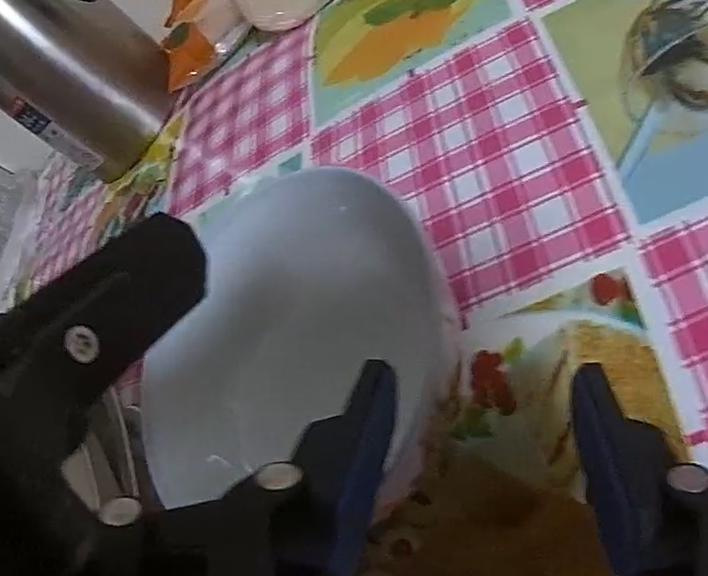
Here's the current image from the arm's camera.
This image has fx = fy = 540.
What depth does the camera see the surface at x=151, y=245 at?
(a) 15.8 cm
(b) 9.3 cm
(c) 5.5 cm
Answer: (b)
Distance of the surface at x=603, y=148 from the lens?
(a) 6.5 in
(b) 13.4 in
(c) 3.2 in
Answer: (a)
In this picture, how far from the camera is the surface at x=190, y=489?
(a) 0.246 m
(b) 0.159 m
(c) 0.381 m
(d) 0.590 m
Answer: (b)
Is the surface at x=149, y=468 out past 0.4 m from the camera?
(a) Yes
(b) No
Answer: (b)
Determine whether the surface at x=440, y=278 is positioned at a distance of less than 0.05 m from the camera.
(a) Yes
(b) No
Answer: (b)
